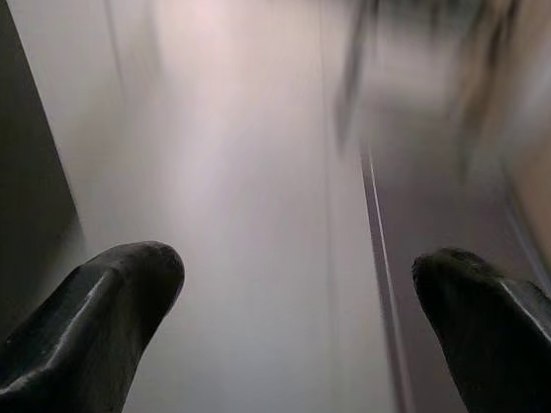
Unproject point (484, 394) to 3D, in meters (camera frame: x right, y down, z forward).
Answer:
(0.039, 0.035, 0.075)

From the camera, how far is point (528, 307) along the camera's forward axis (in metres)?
0.069

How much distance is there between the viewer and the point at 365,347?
85.9 centimetres

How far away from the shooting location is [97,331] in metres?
0.063

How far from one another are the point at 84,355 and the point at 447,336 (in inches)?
2.87

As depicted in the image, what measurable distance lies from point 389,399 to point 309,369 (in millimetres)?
172

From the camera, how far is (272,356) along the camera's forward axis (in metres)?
0.832

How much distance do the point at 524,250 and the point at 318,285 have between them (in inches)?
21.92

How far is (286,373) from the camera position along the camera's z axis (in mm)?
820

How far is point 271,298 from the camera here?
88.7 cm

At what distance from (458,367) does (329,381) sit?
808 millimetres

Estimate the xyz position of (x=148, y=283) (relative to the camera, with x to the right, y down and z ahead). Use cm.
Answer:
(-2.8, 1.7, 8.6)

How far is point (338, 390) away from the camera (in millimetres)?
809

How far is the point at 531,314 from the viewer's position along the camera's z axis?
0.067 metres

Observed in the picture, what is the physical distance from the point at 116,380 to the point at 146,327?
0.053ft

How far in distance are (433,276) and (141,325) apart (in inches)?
2.69

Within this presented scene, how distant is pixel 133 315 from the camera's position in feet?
0.257

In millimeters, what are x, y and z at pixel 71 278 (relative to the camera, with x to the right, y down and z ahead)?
(-37, 13, 70)
